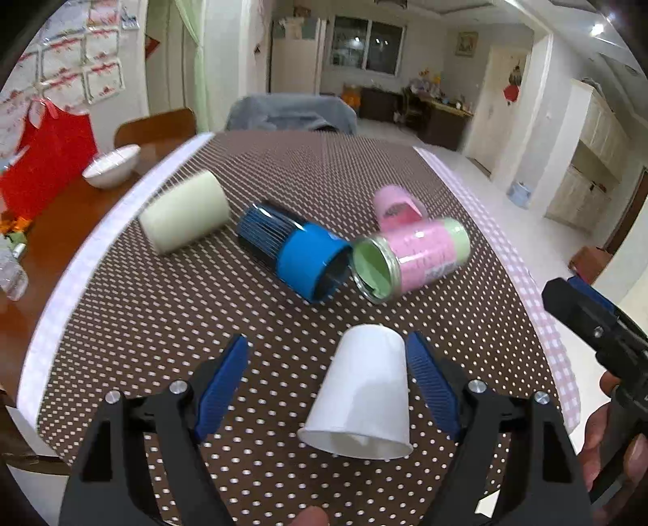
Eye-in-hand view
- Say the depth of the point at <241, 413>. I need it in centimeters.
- 16.1 centimeters.
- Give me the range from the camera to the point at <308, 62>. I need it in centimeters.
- 256.2 centimeters.
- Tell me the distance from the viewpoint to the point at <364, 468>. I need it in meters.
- 0.142 meters.
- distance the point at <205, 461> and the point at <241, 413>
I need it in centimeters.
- 5.1 centimeters.
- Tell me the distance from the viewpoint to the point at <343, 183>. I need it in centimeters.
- 42.6 centimeters.
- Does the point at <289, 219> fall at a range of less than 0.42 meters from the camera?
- Yes.
